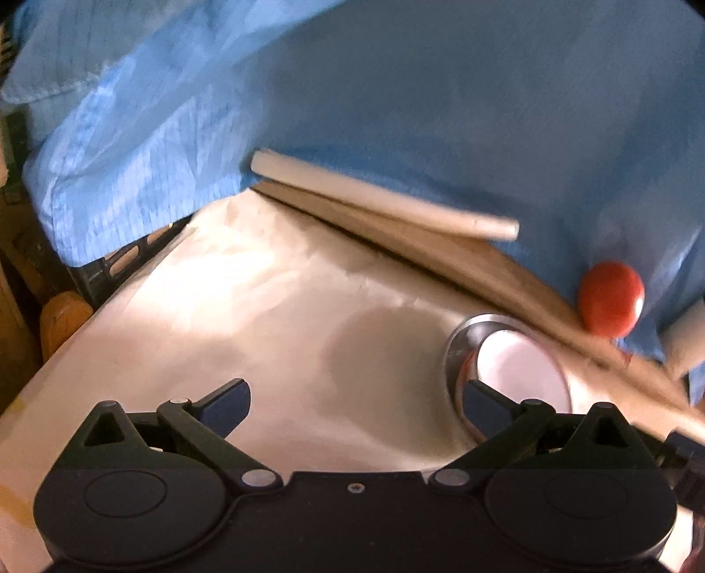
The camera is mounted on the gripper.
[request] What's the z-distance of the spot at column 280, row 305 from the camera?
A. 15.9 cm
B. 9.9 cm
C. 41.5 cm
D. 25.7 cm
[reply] D. 25.7 cm
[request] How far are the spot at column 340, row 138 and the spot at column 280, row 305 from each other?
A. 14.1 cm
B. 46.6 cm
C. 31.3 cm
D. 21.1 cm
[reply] A. 14.1 cm
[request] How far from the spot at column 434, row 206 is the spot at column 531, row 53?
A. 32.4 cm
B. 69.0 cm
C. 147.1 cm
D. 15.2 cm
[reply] D. 15.2 cm
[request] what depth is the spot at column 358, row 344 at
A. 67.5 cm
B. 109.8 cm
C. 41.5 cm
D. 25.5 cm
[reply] D. 25.5 cm
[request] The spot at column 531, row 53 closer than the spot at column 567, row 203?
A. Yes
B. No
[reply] A. Yes
